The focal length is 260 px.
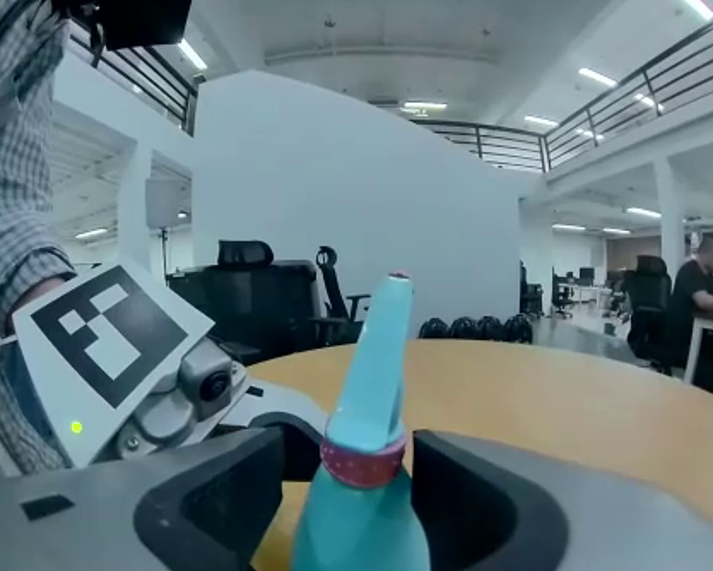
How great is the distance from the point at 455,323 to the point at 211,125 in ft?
11.081

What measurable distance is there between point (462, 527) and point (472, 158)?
10.582 feet

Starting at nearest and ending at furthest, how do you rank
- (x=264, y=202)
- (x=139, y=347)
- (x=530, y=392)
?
(x=139, y=347) → (x=530, y=392) → (x=264, y=202)

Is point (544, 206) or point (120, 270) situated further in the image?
point (544, 206)

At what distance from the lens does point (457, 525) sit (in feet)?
0.212

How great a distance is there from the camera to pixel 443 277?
2.636 metres

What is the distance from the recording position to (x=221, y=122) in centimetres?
234.4

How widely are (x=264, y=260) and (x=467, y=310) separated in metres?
2.210

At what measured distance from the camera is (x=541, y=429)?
0.844 feet

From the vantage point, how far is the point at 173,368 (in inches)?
3.69

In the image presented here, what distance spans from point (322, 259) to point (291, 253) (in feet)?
1.850

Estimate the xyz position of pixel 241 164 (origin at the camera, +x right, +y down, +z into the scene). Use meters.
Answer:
(-1.132, -1.232, 2.360)

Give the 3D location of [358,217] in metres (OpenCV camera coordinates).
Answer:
(0.019, -0.654, 2.476)

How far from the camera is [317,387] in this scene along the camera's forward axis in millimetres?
415

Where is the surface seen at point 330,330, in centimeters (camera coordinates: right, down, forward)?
(-14.3, 25.4, 142.8)

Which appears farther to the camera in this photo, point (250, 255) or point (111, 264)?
point (250, 255)

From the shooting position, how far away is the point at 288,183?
2390mm

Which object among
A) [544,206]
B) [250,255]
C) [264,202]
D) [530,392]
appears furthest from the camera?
[544,206]

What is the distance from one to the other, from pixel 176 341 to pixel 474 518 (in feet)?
0.448

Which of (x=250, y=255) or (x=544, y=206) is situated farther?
(x=544, y=206)

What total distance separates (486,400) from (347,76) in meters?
4.989

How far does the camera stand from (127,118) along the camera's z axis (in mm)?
1674

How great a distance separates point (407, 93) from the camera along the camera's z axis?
159.22 inches
